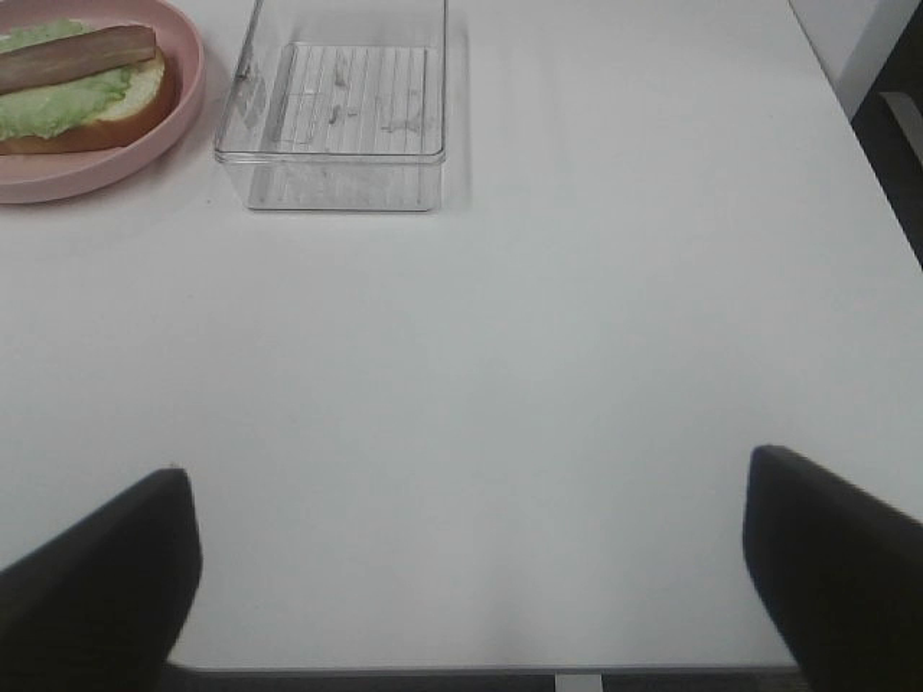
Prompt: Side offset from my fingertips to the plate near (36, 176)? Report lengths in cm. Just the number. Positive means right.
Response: -25.6

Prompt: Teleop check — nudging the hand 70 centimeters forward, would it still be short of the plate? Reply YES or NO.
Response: NO.

